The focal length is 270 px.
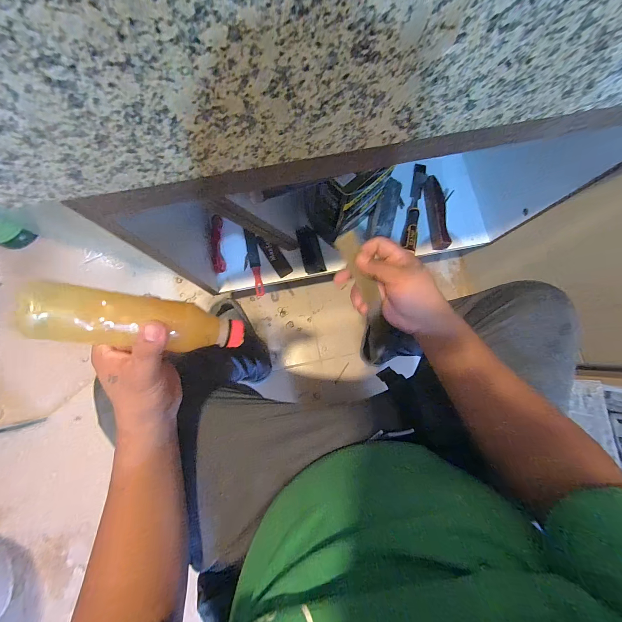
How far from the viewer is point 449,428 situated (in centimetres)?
35.2

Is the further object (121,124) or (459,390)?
(459,390)

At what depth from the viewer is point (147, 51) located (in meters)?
0.14

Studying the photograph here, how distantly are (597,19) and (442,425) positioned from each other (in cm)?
38.3

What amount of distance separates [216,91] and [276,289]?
2.414ft

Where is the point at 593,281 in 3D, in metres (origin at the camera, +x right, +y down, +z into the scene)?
(0.715, -0.074, 0.691)

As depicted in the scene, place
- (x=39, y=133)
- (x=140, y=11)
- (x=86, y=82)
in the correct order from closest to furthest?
1. (x=140, y=11)
2. (x=86, y=82)
3. (x=39, y=133)

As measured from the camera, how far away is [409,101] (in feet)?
0.67

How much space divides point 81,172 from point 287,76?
16.9 centimetres

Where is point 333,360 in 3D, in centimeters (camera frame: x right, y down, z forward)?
(7.1, 15.7, 86.6)

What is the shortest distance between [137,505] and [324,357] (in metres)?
0.63

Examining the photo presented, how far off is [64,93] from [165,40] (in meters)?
0.07

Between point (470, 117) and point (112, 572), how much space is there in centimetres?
52.6

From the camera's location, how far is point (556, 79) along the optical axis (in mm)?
211

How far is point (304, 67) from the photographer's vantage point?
16.4cm

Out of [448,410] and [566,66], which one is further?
[448,410]

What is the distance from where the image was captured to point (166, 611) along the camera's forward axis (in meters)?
0.27

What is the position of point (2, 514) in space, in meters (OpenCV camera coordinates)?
(-0.891, 0.590, 0.789)

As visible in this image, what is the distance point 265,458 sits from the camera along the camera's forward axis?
0.35 meters

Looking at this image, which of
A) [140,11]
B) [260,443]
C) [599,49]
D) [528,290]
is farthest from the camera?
[528,290]

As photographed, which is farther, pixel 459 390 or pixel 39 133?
pixel 459 390

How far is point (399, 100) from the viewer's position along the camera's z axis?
201 millimetres

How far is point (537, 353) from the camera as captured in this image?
37.4 cm
